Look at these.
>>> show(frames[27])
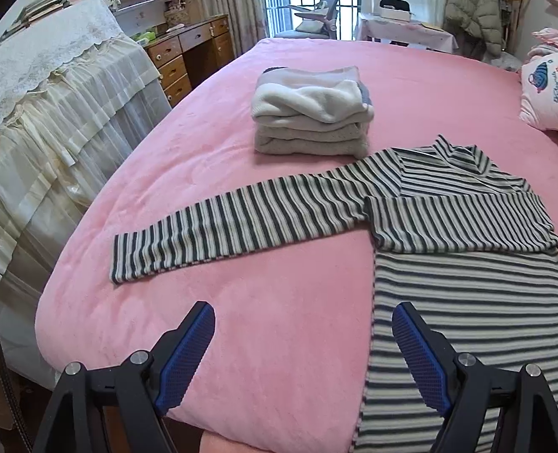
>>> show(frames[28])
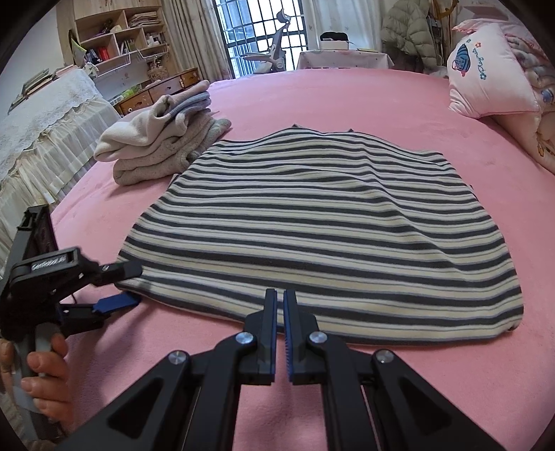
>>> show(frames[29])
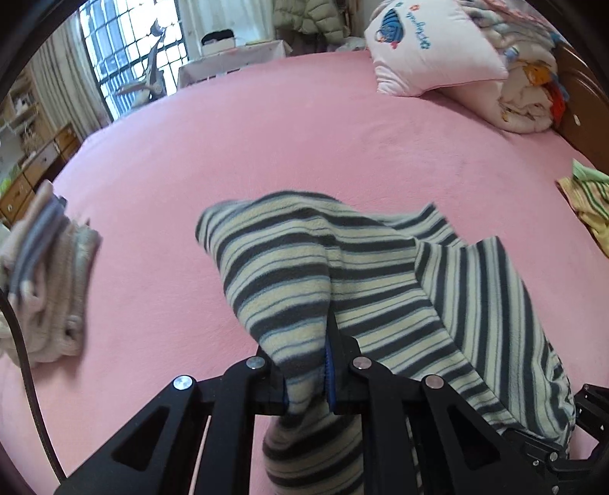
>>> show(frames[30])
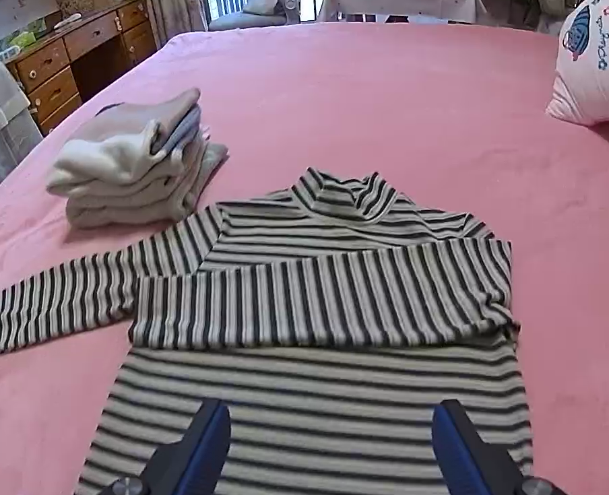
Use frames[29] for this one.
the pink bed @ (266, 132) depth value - 37.2 cm.
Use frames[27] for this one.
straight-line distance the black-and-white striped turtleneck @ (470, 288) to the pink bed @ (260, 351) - 30.0 cm.
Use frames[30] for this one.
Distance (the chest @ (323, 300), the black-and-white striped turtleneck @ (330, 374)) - 9.3 cm.
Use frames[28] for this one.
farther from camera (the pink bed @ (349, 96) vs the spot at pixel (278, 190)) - The pink bed @ (349, 96).
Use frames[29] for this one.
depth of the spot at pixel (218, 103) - 53.9 cm.
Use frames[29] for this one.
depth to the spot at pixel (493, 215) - 23.2 cm.
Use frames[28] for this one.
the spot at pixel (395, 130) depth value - 35.7 cm.
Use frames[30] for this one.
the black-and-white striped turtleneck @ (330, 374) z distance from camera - 39.1 cm.
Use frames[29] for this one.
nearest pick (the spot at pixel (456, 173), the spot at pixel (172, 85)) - The spot at pixel (456, 173).
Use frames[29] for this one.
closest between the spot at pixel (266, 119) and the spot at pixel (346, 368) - The spot at pixel (346, 368).
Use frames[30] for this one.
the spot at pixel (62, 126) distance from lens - 94.5 cm.
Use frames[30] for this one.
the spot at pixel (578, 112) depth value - 75.3 cm.
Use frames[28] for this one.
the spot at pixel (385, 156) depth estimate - 28.2 cm.
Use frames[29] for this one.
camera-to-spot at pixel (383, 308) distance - 13.2 cm.
